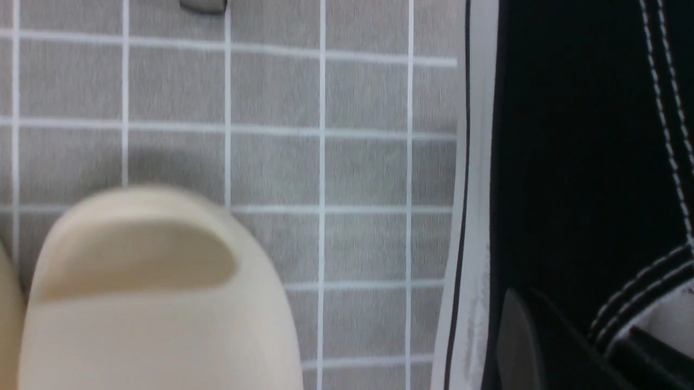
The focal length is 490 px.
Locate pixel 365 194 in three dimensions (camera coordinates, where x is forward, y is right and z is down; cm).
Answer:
(26.0, 0.8, -0.4)

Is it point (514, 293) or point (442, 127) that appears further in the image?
point (442, 127)

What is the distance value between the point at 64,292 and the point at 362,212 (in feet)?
0.457

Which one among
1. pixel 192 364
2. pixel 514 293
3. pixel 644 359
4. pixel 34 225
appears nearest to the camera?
pixel 644 359

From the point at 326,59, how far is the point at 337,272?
112 millimetres

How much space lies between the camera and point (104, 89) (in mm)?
234

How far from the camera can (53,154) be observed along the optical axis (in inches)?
9.01

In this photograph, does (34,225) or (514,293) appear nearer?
(514,293)

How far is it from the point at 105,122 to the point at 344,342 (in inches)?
6.32

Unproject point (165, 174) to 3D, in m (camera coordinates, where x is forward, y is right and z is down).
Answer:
(0.239, -0.090, -0.013)

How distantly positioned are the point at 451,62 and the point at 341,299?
0.143m

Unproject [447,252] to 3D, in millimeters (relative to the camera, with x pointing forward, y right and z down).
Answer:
(270, 54, 29)

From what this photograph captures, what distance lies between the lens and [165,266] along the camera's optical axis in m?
0.209

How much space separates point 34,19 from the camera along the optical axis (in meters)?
0.227

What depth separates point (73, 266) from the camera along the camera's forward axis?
0.200 metres

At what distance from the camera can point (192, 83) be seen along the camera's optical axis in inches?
9.52

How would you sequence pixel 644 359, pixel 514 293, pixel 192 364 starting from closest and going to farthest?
1. pixel 644 359
2. pixel 514 293
3. pixel 192 364

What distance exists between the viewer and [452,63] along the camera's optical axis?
0.271 m

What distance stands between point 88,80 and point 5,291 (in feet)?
0.331

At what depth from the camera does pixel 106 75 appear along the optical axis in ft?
0.767

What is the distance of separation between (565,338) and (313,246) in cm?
17.3

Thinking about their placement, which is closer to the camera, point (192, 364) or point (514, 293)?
point (514, 293)

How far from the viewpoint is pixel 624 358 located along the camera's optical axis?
0.296 feet
